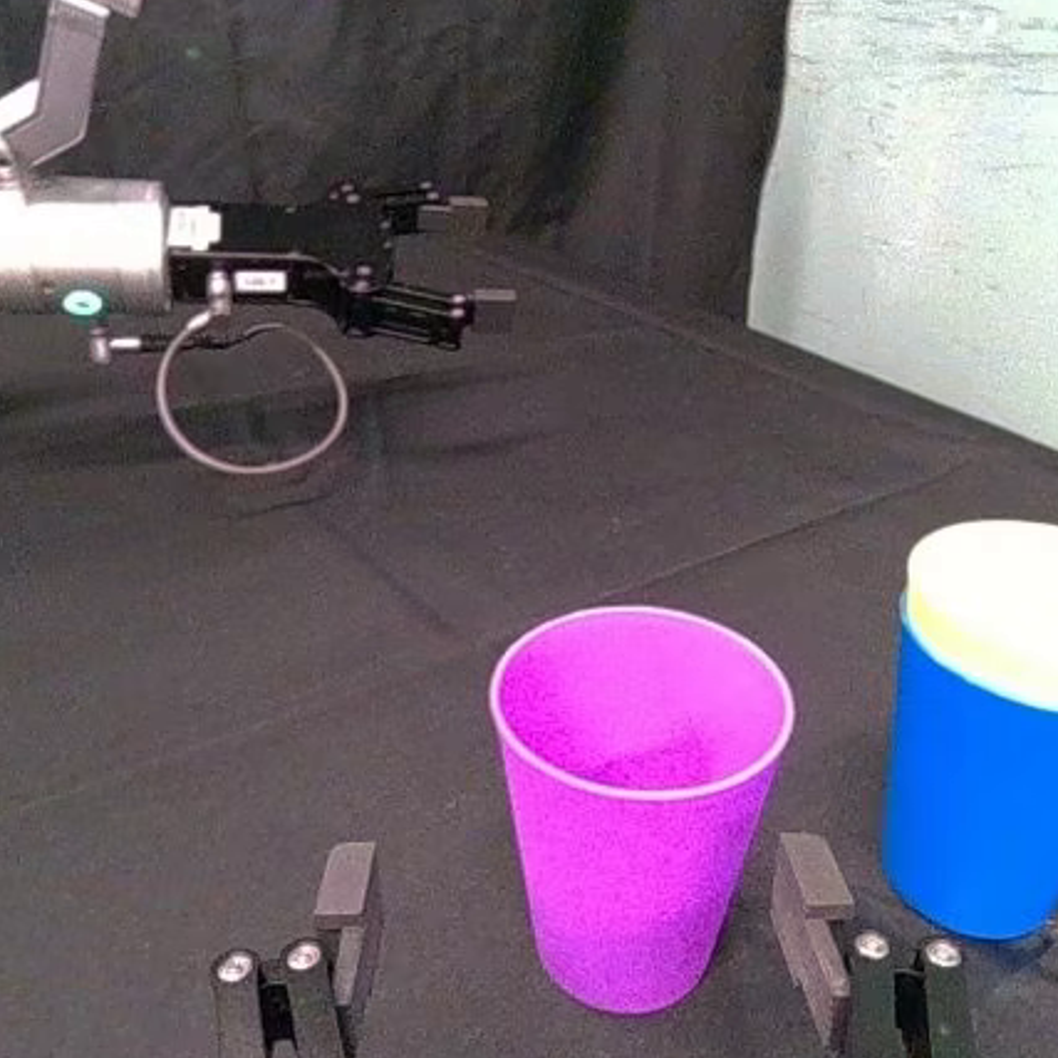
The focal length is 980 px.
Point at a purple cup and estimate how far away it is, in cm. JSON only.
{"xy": [640, 714], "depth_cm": 24.5}
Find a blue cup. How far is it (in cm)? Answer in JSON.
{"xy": [1004, 789], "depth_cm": 21.7}
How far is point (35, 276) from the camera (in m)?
0.395
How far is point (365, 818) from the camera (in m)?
0.288
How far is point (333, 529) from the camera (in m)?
0.434
